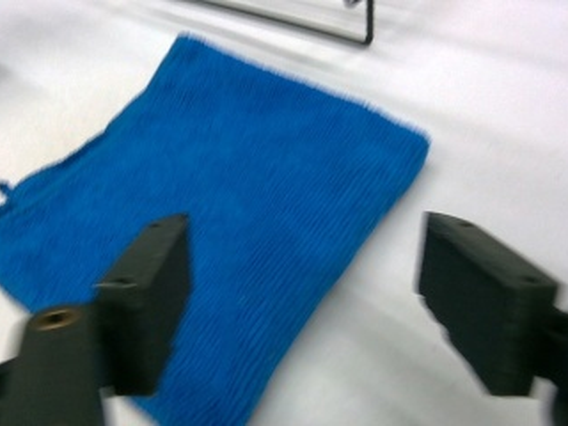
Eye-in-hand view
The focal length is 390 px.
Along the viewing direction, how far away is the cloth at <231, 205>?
Approx. 16.7 centimeters.
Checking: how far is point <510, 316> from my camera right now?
Approx. 6.9 centimeters.
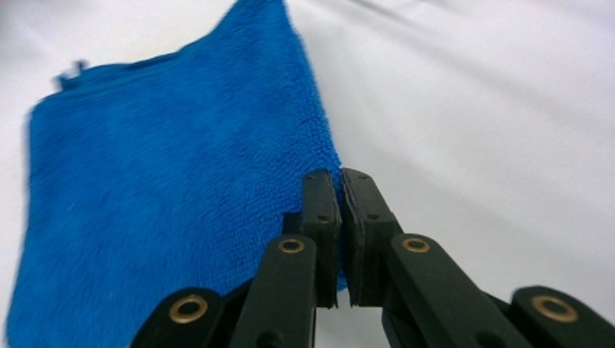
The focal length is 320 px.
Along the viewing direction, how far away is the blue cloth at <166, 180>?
Approx. 16.1 centimeters.
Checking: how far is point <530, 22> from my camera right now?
Approx. 16.9 centimeters.
